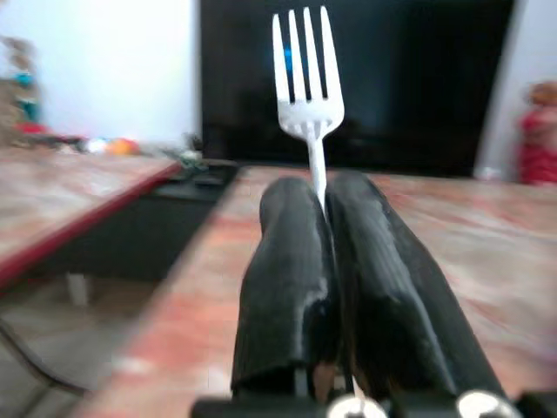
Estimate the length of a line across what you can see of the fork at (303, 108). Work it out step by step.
Physical span ≈ 2.3 cm
Edge pixels: (277, 112), (343, 104)
Apparent span = √((343 - 277)² + (112 - 104)²) = 66 px
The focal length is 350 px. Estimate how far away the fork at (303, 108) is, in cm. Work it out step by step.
Distance from the camera = focal length × physical span / apparent span = 350 × 2.3 / 66 = 12.2 cm
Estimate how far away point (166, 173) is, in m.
0.85
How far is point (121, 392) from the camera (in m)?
0.24
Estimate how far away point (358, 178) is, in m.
0.09
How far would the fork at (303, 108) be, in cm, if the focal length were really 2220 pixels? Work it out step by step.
Distance from the camera = focal length × physical span / apparent span = 2220 × 2.3 / 66 = 77.4 cm
